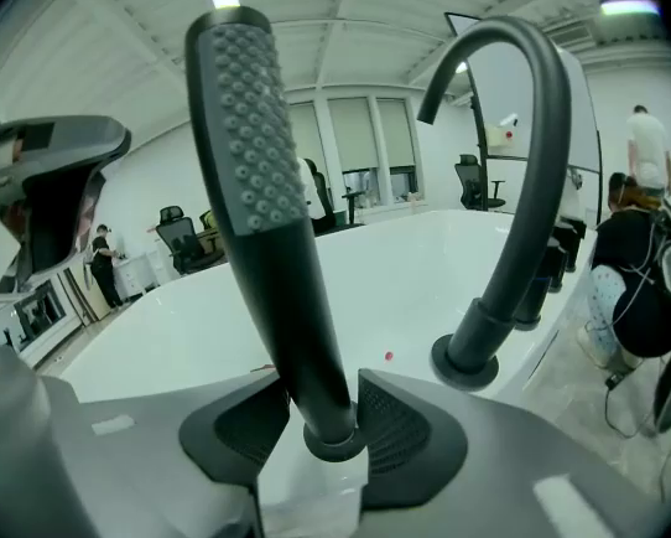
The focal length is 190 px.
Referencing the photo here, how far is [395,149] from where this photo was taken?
3068mm

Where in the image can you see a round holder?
(333, 453)

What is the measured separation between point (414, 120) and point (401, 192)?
54.60 inches

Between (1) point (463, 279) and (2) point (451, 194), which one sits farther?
(2) point (451, 194)

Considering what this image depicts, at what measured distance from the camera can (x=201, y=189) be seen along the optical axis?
2.573m

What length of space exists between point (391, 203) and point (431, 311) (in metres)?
3.063

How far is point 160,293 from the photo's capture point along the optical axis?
0.562 m

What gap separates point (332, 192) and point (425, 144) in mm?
2013

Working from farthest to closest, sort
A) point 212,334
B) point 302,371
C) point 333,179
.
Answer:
point 333,179, point 212,334, point 302,371

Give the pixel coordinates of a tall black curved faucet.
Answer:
(549, 154)

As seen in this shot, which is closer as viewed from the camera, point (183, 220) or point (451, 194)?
point (183, 220)

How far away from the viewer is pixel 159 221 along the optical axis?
240.6 centimetres

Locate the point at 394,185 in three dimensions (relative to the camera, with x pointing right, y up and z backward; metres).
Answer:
(1.128, 1.606, -3.361)

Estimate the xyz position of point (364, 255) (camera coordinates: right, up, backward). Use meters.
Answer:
(0.120, 0.054, -0.765)

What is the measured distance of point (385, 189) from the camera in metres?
3.201

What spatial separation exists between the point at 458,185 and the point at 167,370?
4.734m

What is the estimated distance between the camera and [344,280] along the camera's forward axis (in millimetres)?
721

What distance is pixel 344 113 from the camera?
2730 mm

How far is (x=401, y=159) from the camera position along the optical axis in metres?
3.146
